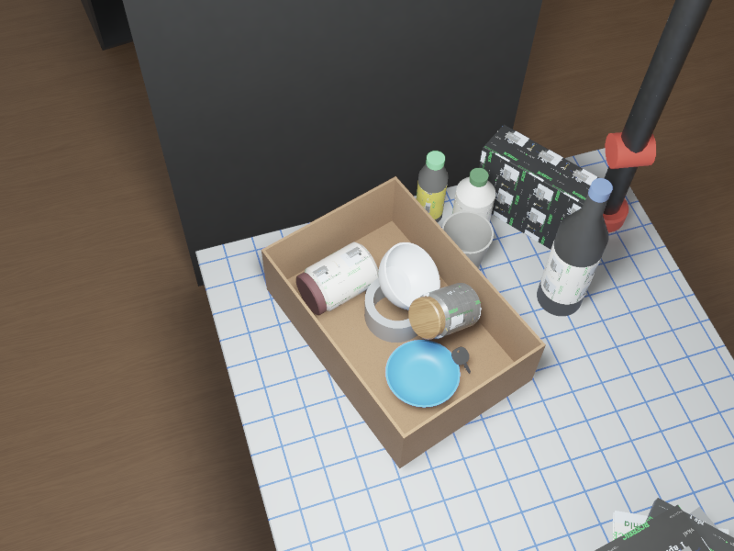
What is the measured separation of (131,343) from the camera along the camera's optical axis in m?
2.197

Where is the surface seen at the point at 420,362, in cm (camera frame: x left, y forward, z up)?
(-8.6, 145.2, -13.8)

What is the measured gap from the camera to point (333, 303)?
1.455 metres

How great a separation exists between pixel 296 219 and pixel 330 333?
2.451ft

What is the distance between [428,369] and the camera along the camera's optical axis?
56.88 inches

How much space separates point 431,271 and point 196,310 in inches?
37.38

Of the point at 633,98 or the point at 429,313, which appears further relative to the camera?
the point at 633,98

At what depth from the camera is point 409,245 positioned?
144.5 centimetres

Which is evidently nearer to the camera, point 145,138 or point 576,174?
point 576,174

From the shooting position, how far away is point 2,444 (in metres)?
2.056

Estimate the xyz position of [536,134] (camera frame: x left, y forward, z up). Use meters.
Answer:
(-0.479, 2.575, 0.399)

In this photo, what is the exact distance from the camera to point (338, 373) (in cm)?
139.5

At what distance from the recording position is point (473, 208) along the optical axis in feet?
4.923

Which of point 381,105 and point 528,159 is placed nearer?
point 528,159

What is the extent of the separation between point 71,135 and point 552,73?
4.604 feet

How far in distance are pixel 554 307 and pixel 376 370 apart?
1.022 ft

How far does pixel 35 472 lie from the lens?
2.022 m
